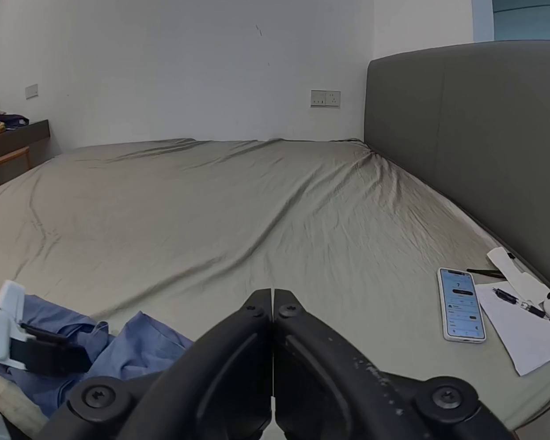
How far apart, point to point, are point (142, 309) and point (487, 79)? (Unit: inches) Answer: About 35.8 inches.
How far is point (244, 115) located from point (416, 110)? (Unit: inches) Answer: About 37.2 inches.
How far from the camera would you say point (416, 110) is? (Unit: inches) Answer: About 31.2 inches.
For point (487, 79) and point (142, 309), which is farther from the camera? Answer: Point (487, 79).
